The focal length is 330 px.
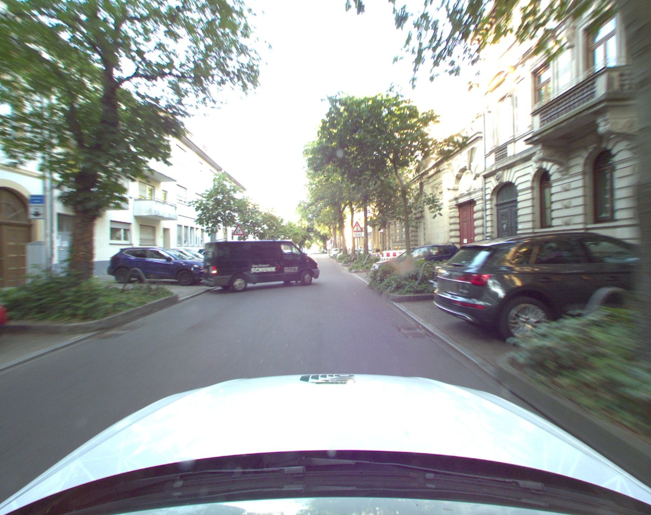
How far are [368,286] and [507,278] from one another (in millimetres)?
8243

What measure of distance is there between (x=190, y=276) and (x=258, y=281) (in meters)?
3.38

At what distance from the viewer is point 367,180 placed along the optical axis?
1199 centimetres

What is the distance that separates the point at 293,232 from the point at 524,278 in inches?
2659

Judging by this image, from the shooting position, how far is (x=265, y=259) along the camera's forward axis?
43.4 ft

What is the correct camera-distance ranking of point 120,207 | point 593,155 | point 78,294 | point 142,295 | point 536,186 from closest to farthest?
point 78,294
point 120,207
point 142,295
point 593,155
point 536,186

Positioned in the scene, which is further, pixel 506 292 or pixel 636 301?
pixel 506 292

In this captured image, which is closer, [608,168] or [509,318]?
[509,318]

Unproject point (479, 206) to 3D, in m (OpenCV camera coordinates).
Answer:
(7.99, -2.60, 17.23)

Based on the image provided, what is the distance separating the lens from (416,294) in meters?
9.51

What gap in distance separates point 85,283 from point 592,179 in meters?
14.7

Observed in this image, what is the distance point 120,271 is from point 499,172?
17.4 m

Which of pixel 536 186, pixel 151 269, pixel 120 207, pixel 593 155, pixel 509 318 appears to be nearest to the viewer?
pixel 509 318

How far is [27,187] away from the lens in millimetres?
12655

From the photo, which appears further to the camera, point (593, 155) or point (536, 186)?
point (536, 186)

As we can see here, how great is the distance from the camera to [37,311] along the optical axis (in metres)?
6.88

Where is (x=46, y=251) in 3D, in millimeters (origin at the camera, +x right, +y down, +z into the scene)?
(-8574, -187, 10095)

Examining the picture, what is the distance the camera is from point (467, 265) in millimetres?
5494

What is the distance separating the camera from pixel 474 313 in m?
5.08

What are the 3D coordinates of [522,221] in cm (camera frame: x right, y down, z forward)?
(823, -149, 1395)

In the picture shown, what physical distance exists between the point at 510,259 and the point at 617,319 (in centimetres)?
180

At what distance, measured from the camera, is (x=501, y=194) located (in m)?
16.4

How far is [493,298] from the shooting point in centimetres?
502
